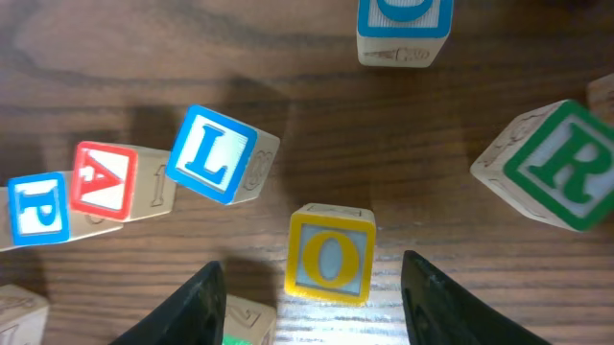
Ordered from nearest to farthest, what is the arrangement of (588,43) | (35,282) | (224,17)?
(588,43)
(224,17)
(35,282)

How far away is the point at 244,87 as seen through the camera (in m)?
0.147

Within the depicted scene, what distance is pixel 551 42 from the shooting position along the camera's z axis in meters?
0.122

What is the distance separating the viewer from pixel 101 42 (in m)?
0.162

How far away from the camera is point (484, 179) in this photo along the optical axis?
0.119 metres

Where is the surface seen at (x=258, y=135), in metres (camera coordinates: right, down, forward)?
(-0.017, -0.013, 0.114)

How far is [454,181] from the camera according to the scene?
128mm

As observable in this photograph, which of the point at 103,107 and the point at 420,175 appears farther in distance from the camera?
the point at 103,107

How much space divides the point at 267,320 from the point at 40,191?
4.38 inches

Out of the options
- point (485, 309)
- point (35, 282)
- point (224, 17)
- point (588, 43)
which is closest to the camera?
point (485, 309)

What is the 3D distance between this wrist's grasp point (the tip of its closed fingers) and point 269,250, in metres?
0.051

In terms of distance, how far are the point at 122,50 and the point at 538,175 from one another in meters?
0.189

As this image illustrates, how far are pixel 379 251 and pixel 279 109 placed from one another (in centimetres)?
7.7

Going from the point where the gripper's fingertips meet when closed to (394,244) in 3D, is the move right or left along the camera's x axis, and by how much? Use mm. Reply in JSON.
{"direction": "right", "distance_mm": 39}

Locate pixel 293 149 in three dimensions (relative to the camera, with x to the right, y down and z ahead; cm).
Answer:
(-0.5, -0.9, 14.2)

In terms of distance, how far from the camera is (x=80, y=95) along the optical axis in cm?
16.5

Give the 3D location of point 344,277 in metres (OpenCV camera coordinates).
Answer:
(0.014, 0.036, 0.106)

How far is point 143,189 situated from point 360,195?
92 millimetres

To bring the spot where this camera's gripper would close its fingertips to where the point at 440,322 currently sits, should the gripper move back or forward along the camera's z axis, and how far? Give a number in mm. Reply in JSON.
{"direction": "back", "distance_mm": 25}

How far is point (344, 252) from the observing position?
105 millimetres

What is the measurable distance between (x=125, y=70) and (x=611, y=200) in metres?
0.204

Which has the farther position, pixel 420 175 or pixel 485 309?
pixel 420 175

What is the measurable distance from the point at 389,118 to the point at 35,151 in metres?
0.188

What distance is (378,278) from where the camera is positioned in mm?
134

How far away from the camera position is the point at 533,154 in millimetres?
95

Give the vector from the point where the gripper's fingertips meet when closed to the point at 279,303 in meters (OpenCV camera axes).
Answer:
(-0.011, 0.026, 0.047)
